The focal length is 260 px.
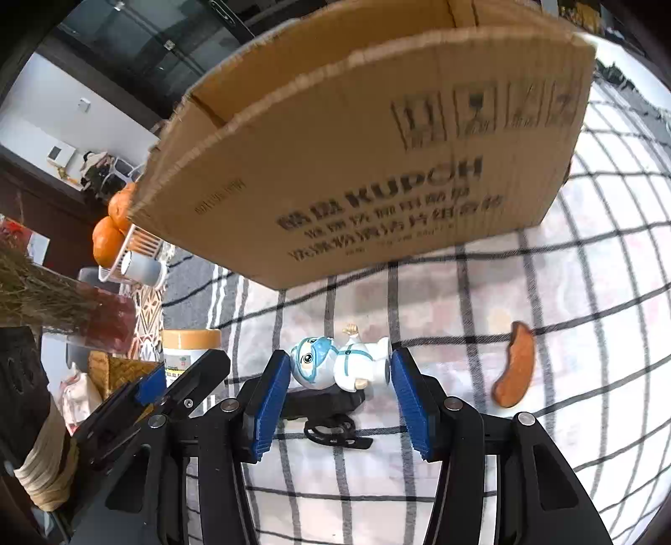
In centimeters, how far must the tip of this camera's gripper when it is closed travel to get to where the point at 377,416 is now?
7.1

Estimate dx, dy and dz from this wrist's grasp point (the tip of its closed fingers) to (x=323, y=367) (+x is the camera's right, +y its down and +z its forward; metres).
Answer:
(-0.009, -0.001, -0.014)

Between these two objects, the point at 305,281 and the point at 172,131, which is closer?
the point at 172,131

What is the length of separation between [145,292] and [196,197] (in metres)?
0.401

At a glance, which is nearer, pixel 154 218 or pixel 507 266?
pixel 154 218

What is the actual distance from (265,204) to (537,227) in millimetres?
187

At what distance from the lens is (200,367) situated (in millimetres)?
119

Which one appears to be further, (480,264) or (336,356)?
(480,264)

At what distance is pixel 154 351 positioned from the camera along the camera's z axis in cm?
31.2

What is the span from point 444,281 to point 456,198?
73 mm

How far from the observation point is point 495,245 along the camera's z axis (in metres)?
0.162

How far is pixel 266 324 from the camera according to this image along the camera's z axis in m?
0.228

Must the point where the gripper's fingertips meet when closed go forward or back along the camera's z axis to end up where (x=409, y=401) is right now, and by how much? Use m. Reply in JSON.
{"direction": "back", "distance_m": 0.044}

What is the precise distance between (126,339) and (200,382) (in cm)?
40.8

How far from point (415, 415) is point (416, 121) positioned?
3.90 inches

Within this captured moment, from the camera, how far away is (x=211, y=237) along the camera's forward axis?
0.129 meters

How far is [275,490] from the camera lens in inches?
7.02

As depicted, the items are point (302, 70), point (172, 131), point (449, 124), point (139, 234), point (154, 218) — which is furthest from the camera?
point (139, 234)

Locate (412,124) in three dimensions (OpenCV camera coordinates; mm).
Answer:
(25, -56, 73)

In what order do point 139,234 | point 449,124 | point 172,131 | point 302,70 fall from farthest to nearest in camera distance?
point 139,234
point 302,70
point 172,131
point 449,124

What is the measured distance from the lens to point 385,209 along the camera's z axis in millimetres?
124

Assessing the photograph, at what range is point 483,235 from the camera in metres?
0.158

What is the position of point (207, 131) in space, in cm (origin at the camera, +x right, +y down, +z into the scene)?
(-11.0, -13.1, 16.6)

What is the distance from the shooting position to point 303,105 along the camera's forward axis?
63mm

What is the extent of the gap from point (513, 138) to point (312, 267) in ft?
0.489

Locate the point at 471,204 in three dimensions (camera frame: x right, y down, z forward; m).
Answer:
(0.071, -0.045, 0.121)

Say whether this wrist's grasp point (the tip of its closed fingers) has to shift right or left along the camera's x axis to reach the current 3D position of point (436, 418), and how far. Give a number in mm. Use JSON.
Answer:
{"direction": "right", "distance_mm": 29}
